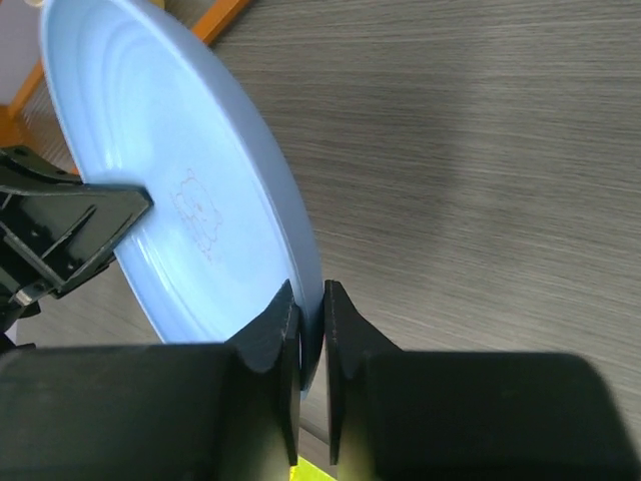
Which sits in front relative to the camera, the spot at x=283, y=438 or the spot at x=256, y=84?
=> The spot at x=283, y=438.
Which sits in front relative to the camera, the spot at x=332, y=260 or the spot at x=232, y=283?
=> The spot at x=232, y=283.
Which sits in front relative to the camera, the spot at x=399, y=302 or the spot at x=103, y=401?
=> The spot at x=103, y=401.
Judging from the image, how far is the spot at x=283, y=317 from the spot at x=256, y=84?
=> 31.4 cm.
Please estimate how far the spot at x=399, y=302 lies from the spot at x=283, y=438.
=> 23.7 cm.
Is the camera more than 18 cm away from the spot at x=283, y=317? Return a boolean.
=> False
